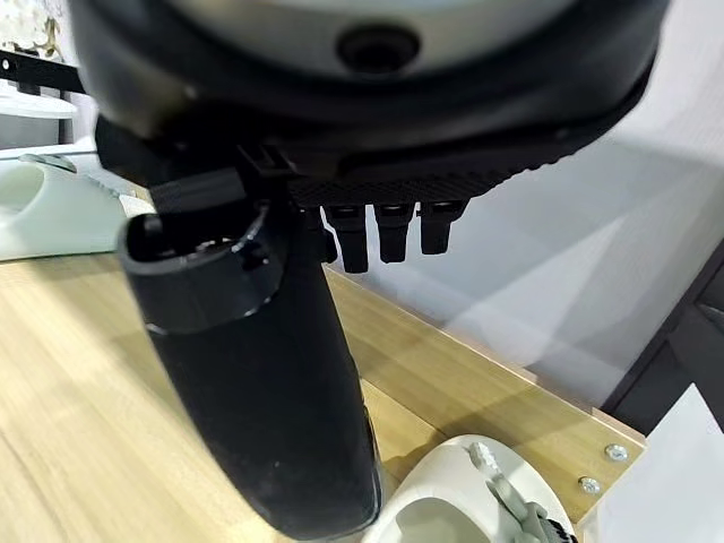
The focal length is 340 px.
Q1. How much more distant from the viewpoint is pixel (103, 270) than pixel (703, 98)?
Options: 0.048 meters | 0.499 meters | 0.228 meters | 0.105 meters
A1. 0.228 meters

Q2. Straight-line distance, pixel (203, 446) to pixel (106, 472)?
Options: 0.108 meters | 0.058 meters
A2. 0.058 meters

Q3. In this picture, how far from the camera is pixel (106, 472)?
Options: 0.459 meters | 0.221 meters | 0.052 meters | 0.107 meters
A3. 0.221 meters

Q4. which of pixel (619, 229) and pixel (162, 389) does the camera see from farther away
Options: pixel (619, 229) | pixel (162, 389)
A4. pixel (162, 389)

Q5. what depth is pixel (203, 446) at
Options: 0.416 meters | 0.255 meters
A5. 0.255 meters

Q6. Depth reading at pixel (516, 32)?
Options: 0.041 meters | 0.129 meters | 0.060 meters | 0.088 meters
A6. 0.041 meters

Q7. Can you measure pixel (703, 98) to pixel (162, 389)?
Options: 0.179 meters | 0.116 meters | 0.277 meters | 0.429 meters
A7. 0.429 meters

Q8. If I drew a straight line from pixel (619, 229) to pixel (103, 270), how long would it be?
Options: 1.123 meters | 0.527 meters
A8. 0.527 meters

